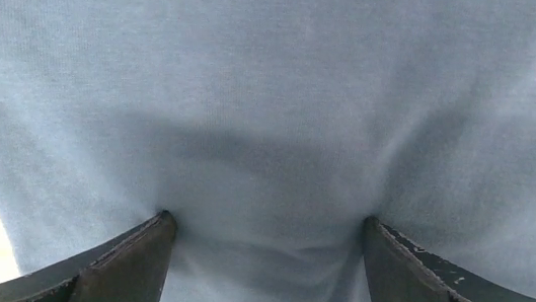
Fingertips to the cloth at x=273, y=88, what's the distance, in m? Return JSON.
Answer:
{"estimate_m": 0.050}
